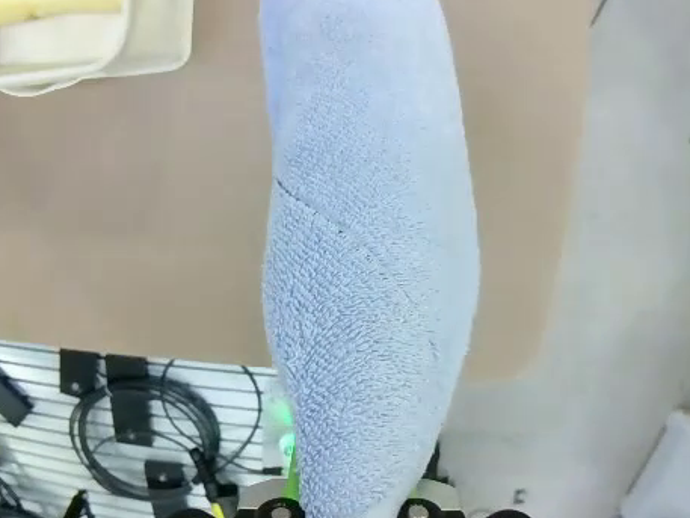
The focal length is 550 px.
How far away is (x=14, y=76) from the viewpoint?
1.086 feet

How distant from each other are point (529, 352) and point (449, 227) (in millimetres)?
467

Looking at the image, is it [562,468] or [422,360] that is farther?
[562,468]

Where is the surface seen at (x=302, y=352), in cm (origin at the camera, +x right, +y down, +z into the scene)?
(-0.9, 2.1, 12.1)

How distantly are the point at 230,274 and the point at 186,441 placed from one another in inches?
14.31

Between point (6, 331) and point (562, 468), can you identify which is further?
point (562, 468)

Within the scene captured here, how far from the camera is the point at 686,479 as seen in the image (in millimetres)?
1457

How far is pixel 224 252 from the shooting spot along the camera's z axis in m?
0.522

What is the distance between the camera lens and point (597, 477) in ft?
5.688

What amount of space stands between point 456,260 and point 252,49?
392 mm

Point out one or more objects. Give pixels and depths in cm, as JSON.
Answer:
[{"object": "blue towel", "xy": [364, 269], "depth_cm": 12.4}]

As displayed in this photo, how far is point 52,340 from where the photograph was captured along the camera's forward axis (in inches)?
21.82

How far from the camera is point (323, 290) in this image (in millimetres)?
124

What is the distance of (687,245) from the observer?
1.469 metres

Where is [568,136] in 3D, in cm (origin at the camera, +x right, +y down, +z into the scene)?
(21.2, -11.8, 48.5)

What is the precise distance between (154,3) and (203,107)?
12.9cm

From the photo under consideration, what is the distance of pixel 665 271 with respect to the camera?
58.79 inches

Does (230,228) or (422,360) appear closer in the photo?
(422,360)
